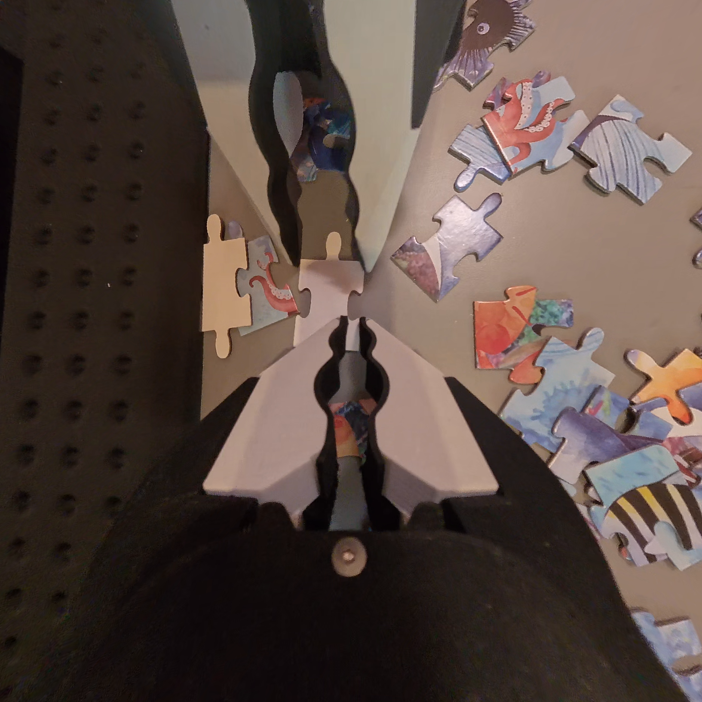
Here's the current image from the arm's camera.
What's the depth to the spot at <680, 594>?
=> 0.134 m.
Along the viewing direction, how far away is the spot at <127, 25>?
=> 0.157 m.
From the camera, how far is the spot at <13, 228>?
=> 0.155 m.
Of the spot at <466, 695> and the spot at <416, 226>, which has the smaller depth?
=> The spot at <466, 695>.
